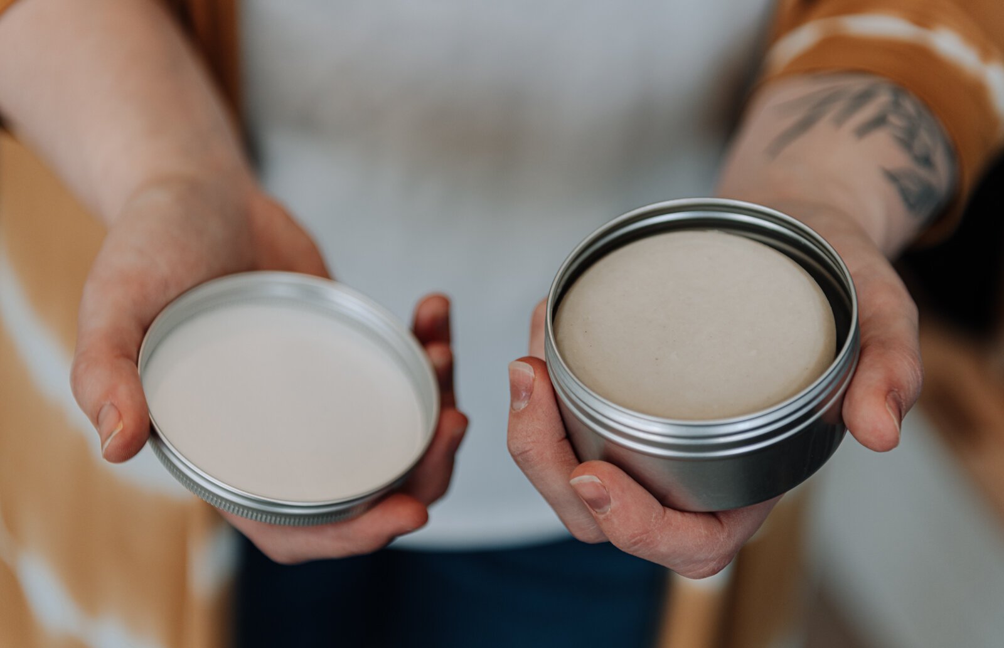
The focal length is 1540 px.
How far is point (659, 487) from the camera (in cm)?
42.3
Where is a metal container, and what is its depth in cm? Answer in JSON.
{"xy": [716, 442], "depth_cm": 40.0}
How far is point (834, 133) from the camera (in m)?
0.55
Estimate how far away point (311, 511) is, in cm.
45.1
